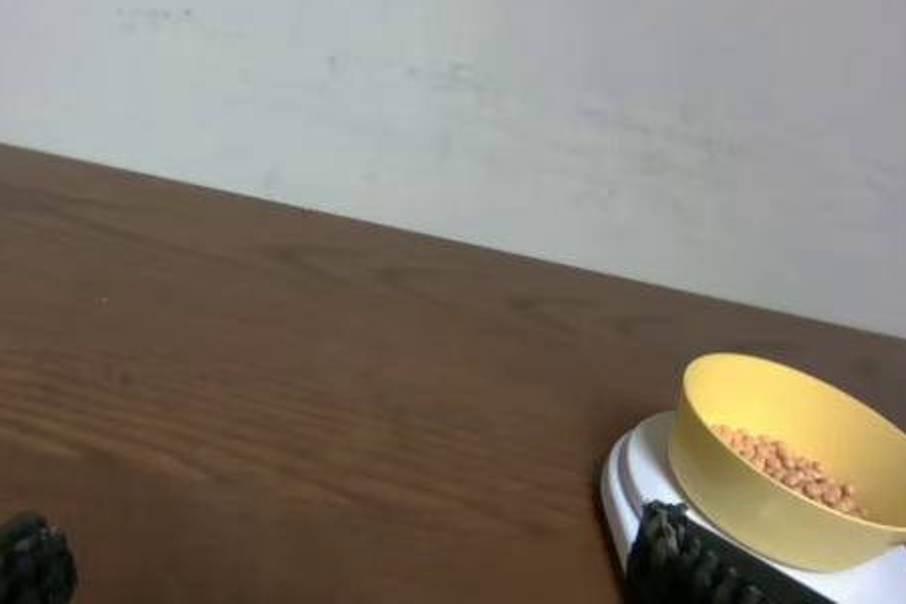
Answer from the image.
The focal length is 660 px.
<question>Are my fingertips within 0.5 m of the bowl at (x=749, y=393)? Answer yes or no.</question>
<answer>yes</answer>
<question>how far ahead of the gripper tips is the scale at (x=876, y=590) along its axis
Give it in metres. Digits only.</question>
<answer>0.140</answer>
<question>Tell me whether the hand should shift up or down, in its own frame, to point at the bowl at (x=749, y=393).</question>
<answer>down</answer>
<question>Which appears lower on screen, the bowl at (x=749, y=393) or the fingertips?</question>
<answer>the fingertips</answer>
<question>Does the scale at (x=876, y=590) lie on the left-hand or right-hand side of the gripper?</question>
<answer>right</answer>
